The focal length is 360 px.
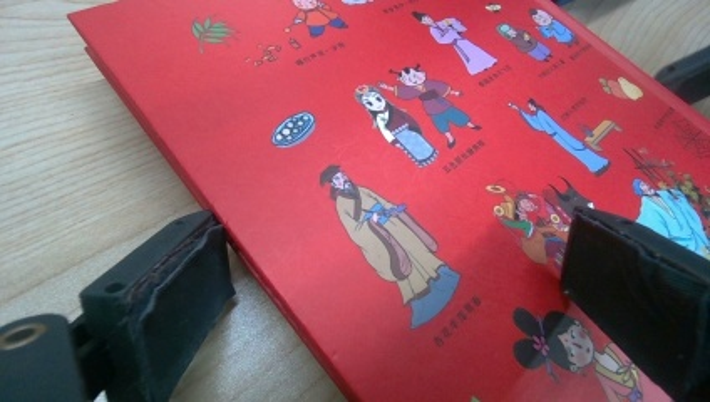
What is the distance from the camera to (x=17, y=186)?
0.102 m

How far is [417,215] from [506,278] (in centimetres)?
2.5

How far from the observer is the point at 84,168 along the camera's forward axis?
10.9 centimetres

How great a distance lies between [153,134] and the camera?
0.301ft

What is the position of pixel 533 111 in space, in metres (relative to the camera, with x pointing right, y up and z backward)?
(0.058, 0.029, -0.117)

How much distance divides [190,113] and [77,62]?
0.072 metres

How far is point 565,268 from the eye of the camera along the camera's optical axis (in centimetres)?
8.5

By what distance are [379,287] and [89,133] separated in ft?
0.345

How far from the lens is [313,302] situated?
75 mm

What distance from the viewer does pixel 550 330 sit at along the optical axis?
3.21 inches

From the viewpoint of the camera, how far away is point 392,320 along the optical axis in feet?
0.249

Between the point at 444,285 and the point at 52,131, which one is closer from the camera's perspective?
the point at 444,285

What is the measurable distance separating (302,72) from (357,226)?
0.049 meters

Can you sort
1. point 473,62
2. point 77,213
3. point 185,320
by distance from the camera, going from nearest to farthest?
point 185,320, point 77,213, point 473,62

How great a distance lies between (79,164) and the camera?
10.9cm

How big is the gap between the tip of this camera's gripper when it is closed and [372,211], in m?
0.028

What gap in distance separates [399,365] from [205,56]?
93 mm

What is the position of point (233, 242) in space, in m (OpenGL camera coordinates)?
(-0.027, -0.009, -0.081)

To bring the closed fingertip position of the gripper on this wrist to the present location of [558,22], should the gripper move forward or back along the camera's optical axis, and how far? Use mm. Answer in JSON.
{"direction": "forward", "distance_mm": 43}

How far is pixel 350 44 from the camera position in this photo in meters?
0.115

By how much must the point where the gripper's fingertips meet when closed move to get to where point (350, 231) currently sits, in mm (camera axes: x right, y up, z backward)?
(-11, 0, 30)

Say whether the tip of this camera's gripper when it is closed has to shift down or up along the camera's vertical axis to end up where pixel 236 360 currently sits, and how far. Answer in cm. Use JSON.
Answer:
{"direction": "down", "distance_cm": 3.4}

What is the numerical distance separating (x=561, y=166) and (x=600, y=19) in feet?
0.628

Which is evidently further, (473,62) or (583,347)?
(473,62)

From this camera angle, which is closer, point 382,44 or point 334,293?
point 334,293

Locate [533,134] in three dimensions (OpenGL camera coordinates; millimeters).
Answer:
(54, 20, -111)

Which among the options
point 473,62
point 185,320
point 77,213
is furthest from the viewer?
point 473,62
